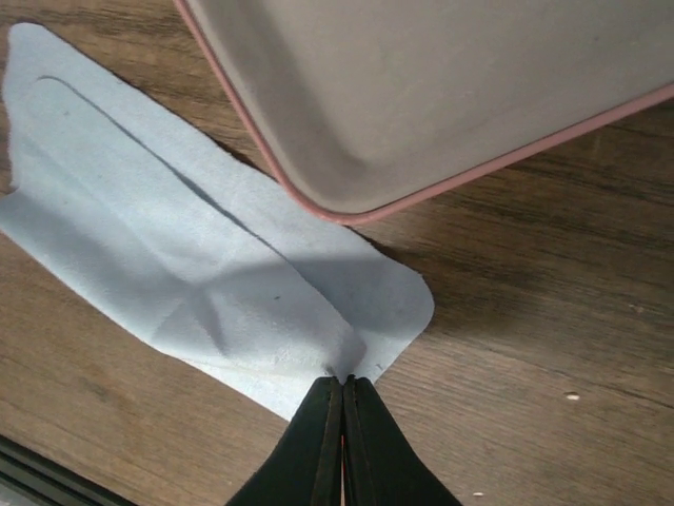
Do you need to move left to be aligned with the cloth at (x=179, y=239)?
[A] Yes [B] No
[A] Yes
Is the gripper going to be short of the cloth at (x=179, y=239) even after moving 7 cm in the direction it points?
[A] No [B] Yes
[A] No
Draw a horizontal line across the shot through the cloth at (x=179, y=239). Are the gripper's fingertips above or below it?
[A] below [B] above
[A] below
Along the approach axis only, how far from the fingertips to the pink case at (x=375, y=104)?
0.016 m
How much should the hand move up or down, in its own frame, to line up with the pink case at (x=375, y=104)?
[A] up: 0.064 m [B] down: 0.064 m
[A] up: 0.064 m
